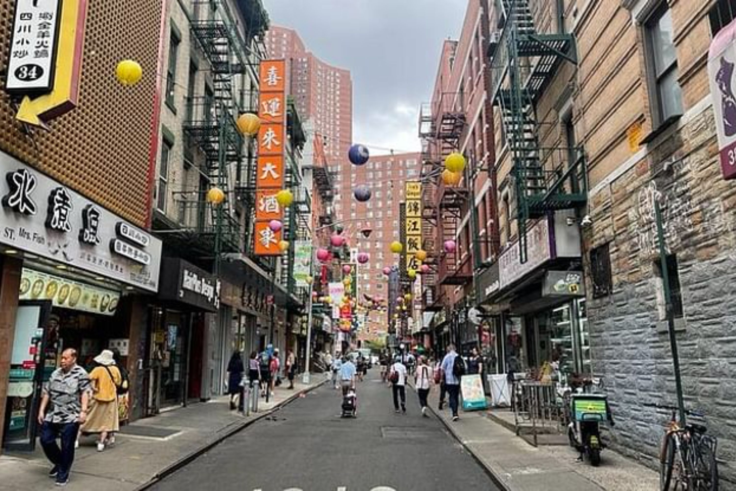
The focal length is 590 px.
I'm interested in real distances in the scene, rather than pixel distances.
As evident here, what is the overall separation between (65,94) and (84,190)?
10.2ft

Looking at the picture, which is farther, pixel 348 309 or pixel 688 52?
pixel 348 309

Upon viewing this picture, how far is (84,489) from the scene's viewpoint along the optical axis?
7.58 m

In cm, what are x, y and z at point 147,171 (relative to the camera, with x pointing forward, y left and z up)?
(1429, 532, 177)

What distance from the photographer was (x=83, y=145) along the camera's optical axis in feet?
37.0

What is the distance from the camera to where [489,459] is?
9.76m

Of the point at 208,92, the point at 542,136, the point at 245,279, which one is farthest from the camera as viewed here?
the point at 245,279

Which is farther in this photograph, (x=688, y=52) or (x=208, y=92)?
(x=208, y=92)

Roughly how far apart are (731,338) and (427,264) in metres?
31.2

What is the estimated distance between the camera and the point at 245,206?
2439cm

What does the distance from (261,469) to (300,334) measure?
36727 mm

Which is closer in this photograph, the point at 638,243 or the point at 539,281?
the point at 638,243

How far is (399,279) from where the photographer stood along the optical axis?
207 ft

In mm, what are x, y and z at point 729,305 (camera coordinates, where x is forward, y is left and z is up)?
(6770, -4121, -682)

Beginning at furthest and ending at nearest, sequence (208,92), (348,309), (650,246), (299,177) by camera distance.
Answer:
(348,309)
(299,177)
(208,92)
(650,246)

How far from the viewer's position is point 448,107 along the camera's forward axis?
107 ft

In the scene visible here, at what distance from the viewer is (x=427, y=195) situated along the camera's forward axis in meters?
39.2

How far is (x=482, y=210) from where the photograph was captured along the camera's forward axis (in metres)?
23.8

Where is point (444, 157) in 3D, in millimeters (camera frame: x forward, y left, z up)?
(31531, -4048, 4648)

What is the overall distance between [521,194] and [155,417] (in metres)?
10.3

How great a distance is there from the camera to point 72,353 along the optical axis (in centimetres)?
823

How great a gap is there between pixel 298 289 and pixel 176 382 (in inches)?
907

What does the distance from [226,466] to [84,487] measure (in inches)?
94.4
